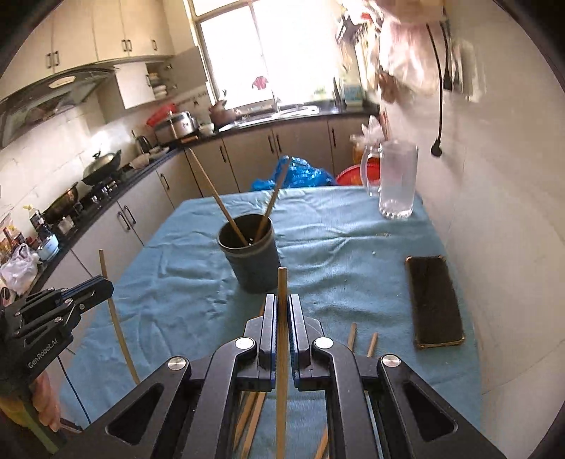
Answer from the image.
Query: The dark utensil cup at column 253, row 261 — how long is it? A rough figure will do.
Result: The true length of the dark utensil cup at column 253, row 261, not its pixel size, is 0.12m.
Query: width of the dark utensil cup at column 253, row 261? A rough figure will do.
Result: The physical width of the dark utensil cup at column 253, row 261 comes out to 0.07m.
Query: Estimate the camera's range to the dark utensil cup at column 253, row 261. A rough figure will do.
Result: In this image, the depth of the dark utensil cup at column 253, row 261 is roughly 0.29m.
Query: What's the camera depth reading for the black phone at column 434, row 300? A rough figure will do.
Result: The black phone at column 434, row 300 appears at a camera distance of 0.25m.
